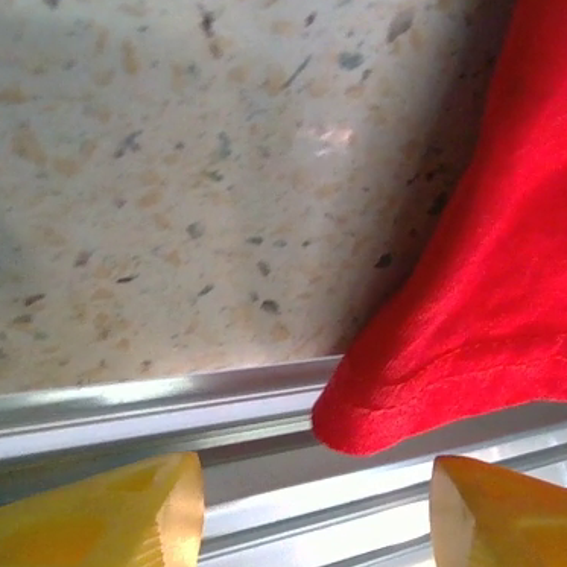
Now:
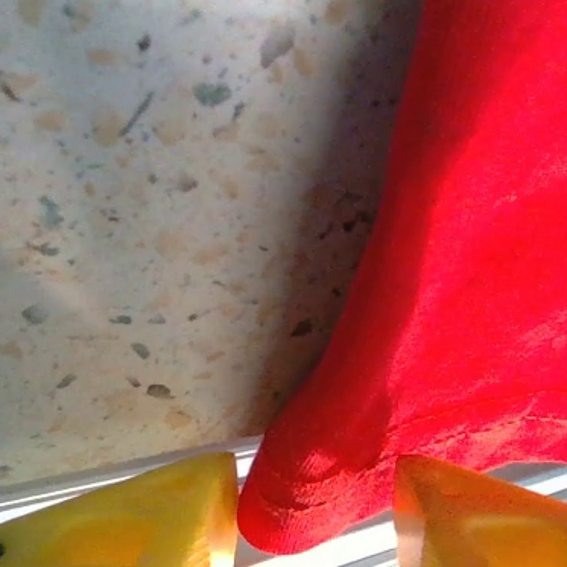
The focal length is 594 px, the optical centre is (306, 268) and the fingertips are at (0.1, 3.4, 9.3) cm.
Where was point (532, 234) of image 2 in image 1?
out of view
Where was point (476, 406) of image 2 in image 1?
[514, 341]
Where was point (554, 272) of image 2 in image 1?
out of view
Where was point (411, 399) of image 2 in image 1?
[464, 328]
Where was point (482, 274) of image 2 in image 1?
[532, 220]
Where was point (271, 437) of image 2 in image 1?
[347, 358]
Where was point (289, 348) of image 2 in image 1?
[371, 278]
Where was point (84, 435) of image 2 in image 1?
[209, 340]
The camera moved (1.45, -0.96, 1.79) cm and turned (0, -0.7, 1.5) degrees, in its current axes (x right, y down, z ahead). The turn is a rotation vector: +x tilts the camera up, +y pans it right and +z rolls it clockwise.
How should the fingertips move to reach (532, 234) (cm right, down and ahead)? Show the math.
Match in image 1: out of view, so can't triangulate
Estimated depth ≈ 7.7 cm
Right of the camera = (x - centre x) × depth / focal length = (532 - 306) × 7.7 / 594 = 2.9 cm
Down from the camera = (y - centre y) × depth / focal length = (234 - 268) × 7.7 / 594 = -0.4 cm
From the fingertips = (right, down, depth) - fingertips = (2.9, -0.4, 7.7) - (0.1, 3.4, 9.3) = (2.8, -3.8, -1.6) cm
Between the fingers? no
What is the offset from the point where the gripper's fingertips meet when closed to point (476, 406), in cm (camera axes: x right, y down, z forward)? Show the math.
Match in image 1: (514, 341)
Lens distortion: small
Without the rotation = (514, 341) rotated by (0, 0.7, -1.5) degrees = (524, 336)
Disparity in y = 336 - 406 = -70 px
Pixels from centre = 336 - 268 = 68 px
Depth = (focal length × move down - pixels from centre × move ahead) / disparity = (594 × (-0.96) - 68 × 1.79) / (-70) = (-570.24 - 121.72) / (-70) = -691.96 / (-70) = 9.9 cm
Right of the camera = (x - centre x) × depth / focal length = (476 - 306) × 9.9 / 594 = 2.8 cm
Down from the camera = (y - centre y) × depth / focal length = (406 - 268) × 9.9 / 594 = 2.3 cm
From the fingertips = (right, down, depth) - fingertips = (2.8, 2.3, 9.9) - (0.1, 3.4, 9.3) = (2.7, -1.1, 0.6) cm
Between the fingers? maybe
